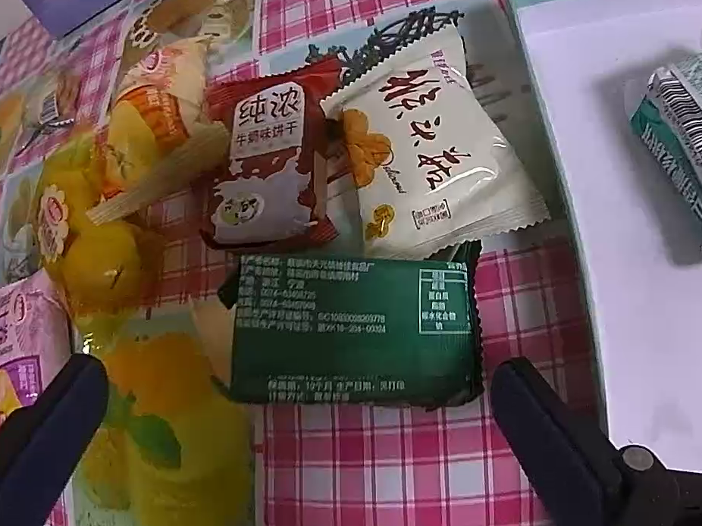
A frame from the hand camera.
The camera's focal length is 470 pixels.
(1) How broad is the dark green packet seen at (373, 331)?
Solution: 1.6 in
(2) Please report the distance between the lens and the white packet seen at (437, 170).
Solution: 6.0 in
(3) Which is nearest the camera out of the dark green packet seen at (373, 331) and the red packet seen at (268, 198)?
Solution: the dark green packet
(4) Distance between the red packet seen at (268, 198) and the dark green packet seen at (373, 331) please
Solution: 2.6 in
